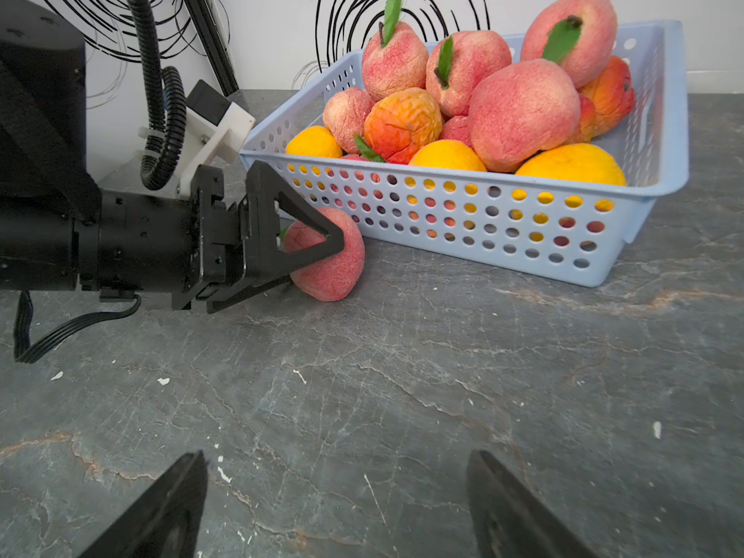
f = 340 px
> in my own camera frame should I move up or down so I'm pointing straight at the pink peach at (523, 106)
up
> Identify whether the green leaf at (563, 36) is left or right of the gripper in the image.
right
> L/R offset to the basket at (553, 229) from the tips? A rough figure will do. Say it as you would aloud.
right one hundred thirty-nine millimetres
> Tell me whether the hand should shift up or down, as the wrist camera sees it, to point at the basket.
up
> the depth at the green leaf at (563, 36)? A rough figure will do. Say it as you would aloud.
two hundred fifty-six millimetres
> What's the depth to the basket? A rough figure will do. Say it as you would aloud.
two hundred sixteen millimetres
> L/R offset to the pink peach at (523, 106) from the tips? A rough figure will do. Say it as you would aloud.
right one hundred twenty-six millimetres
